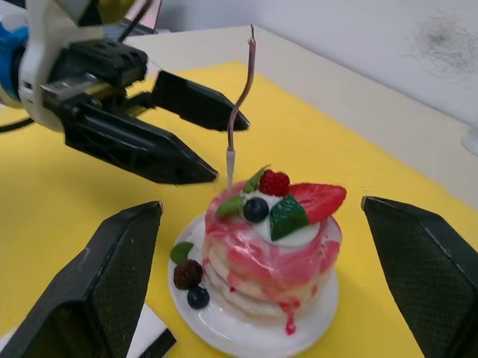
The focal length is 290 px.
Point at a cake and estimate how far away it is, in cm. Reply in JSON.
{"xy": [272, 235], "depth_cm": 15.4}
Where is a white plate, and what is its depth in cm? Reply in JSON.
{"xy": [236, 337], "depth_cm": 17.3}
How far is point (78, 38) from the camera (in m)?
0.166
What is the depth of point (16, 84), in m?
0.169
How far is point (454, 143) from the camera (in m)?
0.454
